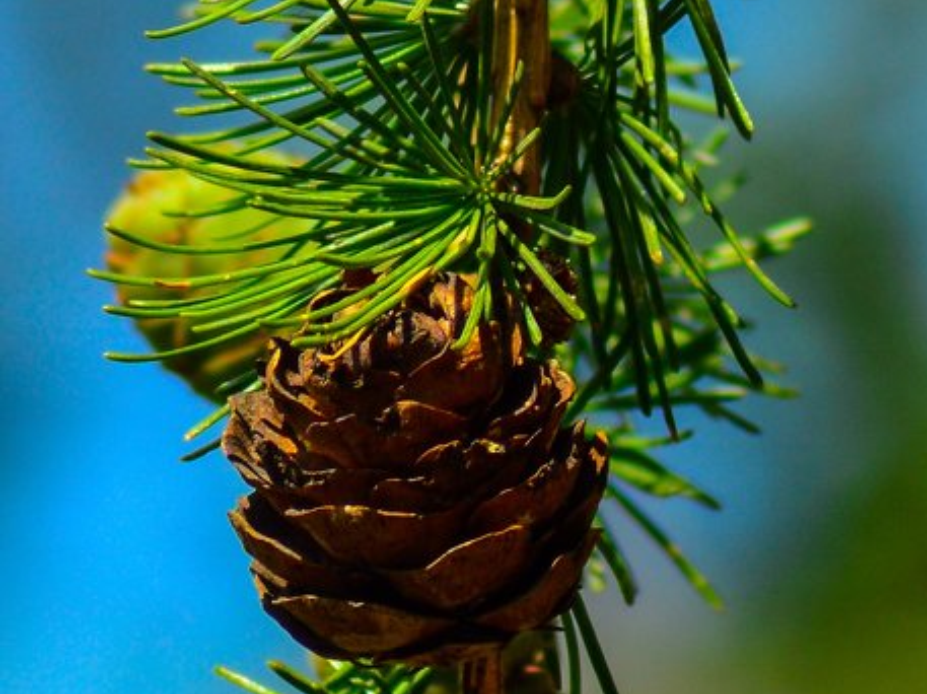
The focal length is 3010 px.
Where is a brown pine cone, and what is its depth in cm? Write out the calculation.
Pixel: (414, 486)
Endpoints: (236, 526), (601, 445)
Size in the image = sqrt((601 - 236)^2 + (526 - 445)^2) = 374 px
True size ≈ 2.5 cm
Depth = focal length * true size / size in the image = 3010 * 2.5 / 374 = 20.1 cm
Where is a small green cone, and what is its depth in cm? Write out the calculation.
Pixel: (171, 262)
Endpoints: (165, 169), (216, 398)
Size in the image = sqrt((216 - 165)^2 + (398 - 169)^2) = 235 px
True size ≈ 1.9 cm
Depth = focal length * true size / size in the image = 3010 * 1.9 / 235 = 24.3 cm
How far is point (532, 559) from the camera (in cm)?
19.7
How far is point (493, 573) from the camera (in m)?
0.195
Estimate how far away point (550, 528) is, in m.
0.198
